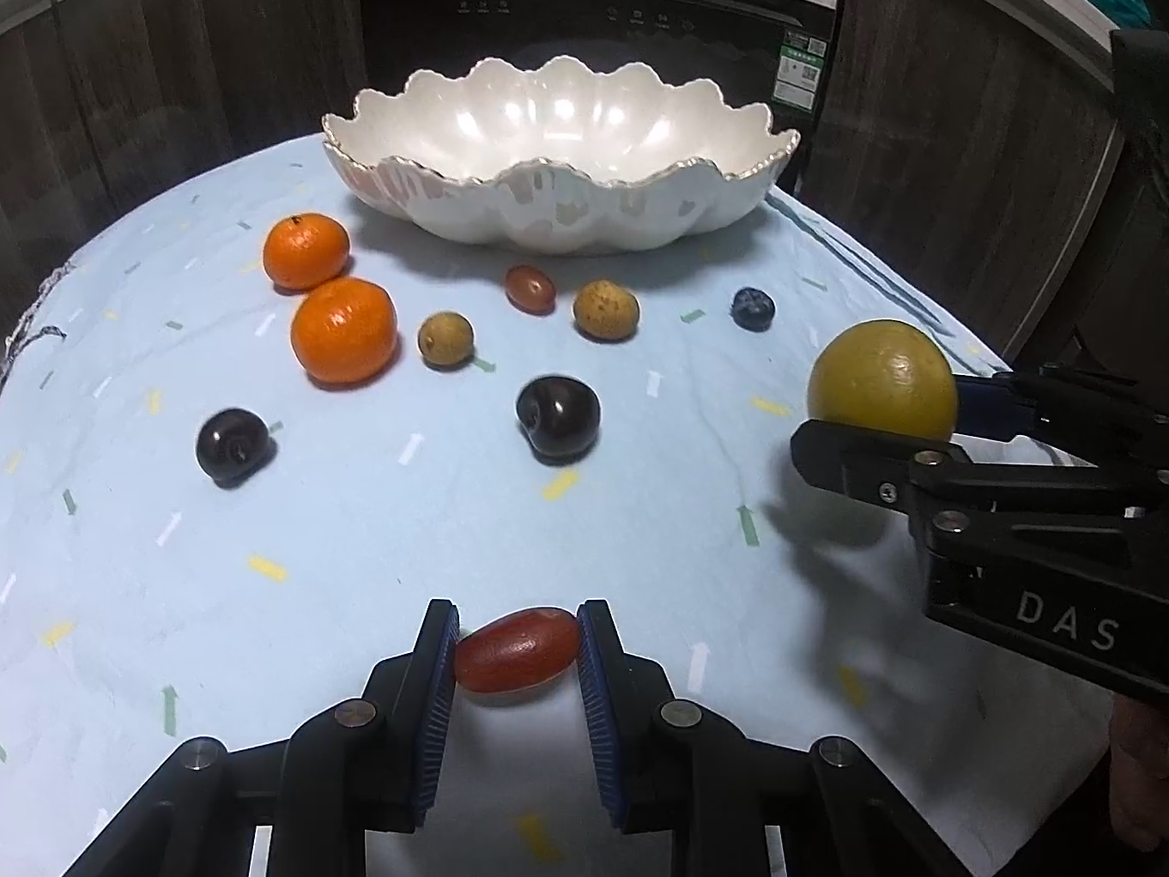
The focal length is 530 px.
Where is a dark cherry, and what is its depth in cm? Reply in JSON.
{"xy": [558, 411], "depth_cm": 16.7}
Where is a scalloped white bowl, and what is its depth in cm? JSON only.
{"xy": [630, 155], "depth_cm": 33.1}
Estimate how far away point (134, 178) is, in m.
0.405
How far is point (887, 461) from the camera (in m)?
0.101
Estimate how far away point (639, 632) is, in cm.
14.3
